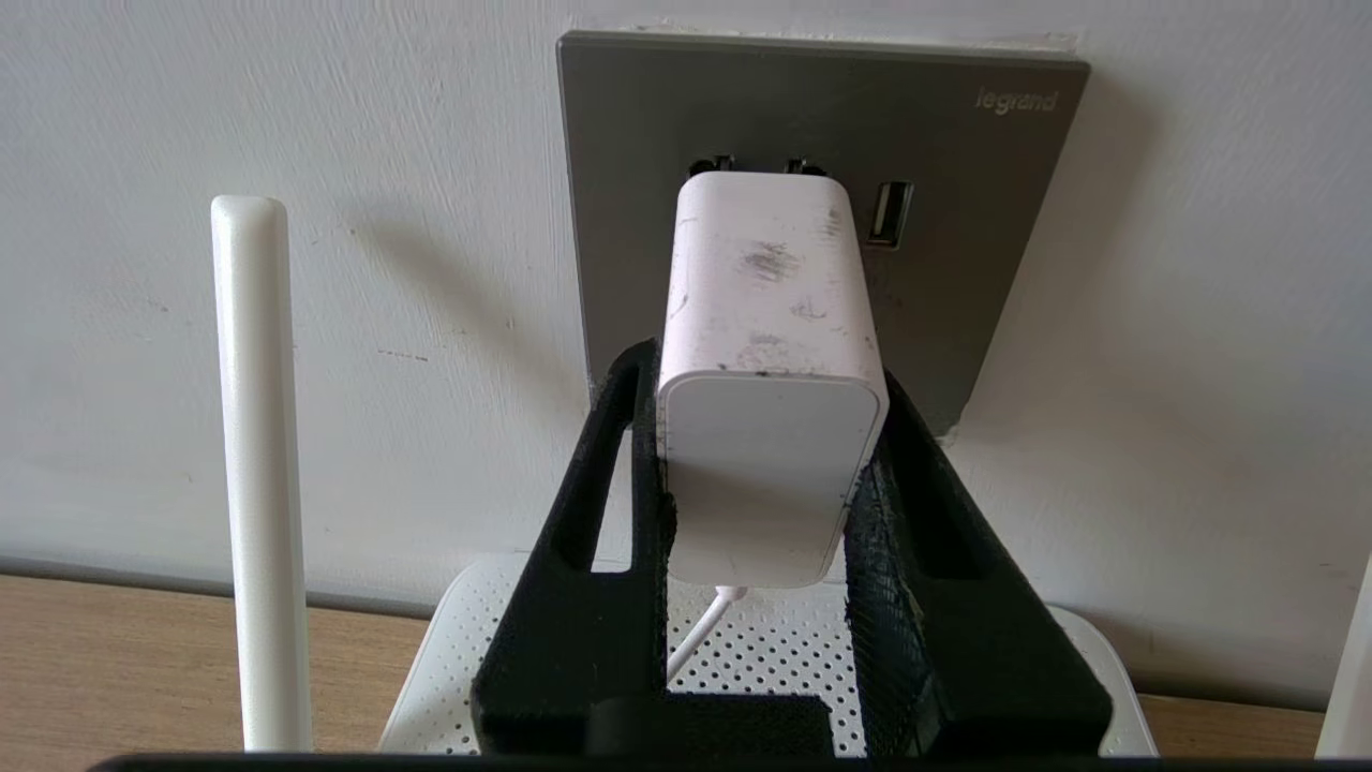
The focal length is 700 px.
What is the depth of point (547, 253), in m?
0.14
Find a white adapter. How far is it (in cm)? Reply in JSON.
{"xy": [772, 323], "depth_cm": 9.1}
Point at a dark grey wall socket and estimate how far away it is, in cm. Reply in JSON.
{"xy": [965, 247], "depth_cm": 12.3}
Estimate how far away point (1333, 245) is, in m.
0.12
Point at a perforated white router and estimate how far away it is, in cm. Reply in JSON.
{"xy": [750, 666], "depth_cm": 19.6}
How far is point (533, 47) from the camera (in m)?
0.12
